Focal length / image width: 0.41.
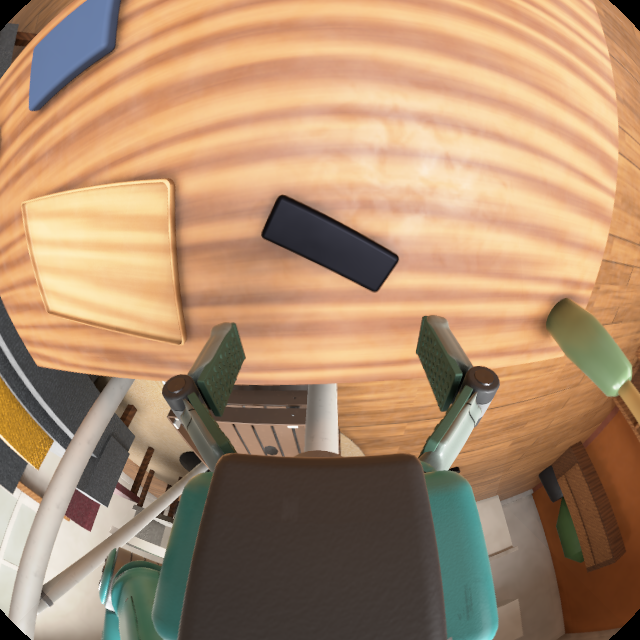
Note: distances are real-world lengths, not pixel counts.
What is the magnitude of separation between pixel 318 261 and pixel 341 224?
0.044 metres

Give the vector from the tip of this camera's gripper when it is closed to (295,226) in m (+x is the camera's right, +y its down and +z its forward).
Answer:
(-0.028, -0.099, 0.103)

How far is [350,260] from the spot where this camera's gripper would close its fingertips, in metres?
0.142

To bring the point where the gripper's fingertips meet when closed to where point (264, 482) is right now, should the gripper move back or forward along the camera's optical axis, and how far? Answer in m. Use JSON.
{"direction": "back", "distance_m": 0.106}

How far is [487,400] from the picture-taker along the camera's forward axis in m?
0.082

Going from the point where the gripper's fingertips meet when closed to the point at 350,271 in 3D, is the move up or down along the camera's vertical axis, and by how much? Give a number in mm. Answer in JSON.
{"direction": "up", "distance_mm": 59}

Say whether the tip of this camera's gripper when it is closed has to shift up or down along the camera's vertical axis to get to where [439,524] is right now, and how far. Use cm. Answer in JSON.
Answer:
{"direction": "down", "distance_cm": 3.2}

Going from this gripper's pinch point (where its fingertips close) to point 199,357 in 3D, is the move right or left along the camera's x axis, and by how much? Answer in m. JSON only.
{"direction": "left", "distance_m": 0.060}

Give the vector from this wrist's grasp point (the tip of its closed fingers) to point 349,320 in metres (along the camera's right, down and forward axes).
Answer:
(0.031, -0.009, 0.178)

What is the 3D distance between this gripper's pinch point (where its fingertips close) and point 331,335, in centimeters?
19.1

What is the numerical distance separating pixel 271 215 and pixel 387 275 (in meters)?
0.133

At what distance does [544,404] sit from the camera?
47.90 inches

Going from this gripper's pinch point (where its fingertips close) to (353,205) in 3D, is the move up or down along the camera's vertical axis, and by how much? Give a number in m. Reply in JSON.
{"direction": "up", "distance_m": 0.122}

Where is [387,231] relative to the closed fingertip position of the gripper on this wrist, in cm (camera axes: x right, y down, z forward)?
(6.5, -10.1, 11.6)

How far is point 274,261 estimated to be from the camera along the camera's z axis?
273 millimetres

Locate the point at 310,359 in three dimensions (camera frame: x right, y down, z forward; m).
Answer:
(-0.013, 0.054, 0.349)

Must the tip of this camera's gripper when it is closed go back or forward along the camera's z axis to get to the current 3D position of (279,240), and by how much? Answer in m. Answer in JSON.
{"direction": "forward", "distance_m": 0.110}

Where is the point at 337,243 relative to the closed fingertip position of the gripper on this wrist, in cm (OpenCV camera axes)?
(1.2, -8.4, 11.1)

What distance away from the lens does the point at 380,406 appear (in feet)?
3.714

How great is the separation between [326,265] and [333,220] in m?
0.047
